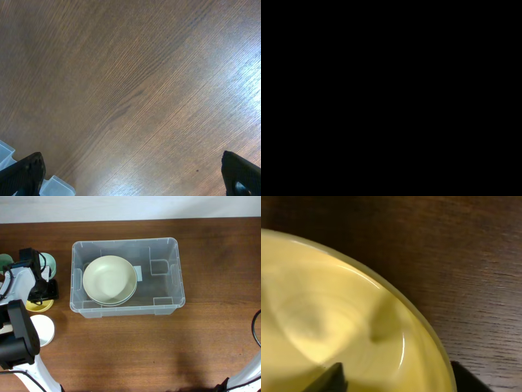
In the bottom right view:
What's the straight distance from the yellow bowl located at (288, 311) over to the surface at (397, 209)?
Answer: 0.072 m
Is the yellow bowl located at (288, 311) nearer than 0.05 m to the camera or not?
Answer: Nope
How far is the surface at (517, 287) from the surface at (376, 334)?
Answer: 0.076 m
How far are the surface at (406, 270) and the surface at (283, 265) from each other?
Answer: 0.055 m
